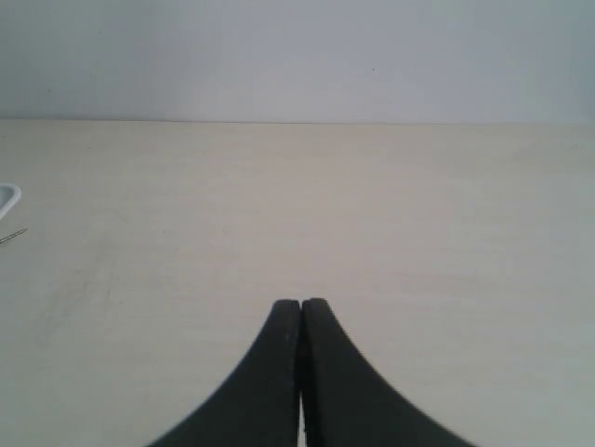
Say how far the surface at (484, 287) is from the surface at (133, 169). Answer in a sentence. The distance is about 40.8 centimeters.
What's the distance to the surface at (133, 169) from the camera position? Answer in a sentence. It's about 55.6 centimeters away.
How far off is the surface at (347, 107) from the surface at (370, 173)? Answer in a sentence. They're about 14.9 centimeters apart.
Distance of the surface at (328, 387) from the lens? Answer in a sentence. The surface at (328, 387) sits about 7.7 centimeters away.
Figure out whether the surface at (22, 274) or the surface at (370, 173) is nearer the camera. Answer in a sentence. The closer one is the surface at (22, 274).
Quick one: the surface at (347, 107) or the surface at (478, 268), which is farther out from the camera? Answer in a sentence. That's the surface at (347, 107).
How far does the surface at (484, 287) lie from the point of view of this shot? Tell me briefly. About 39.4 centimeters.
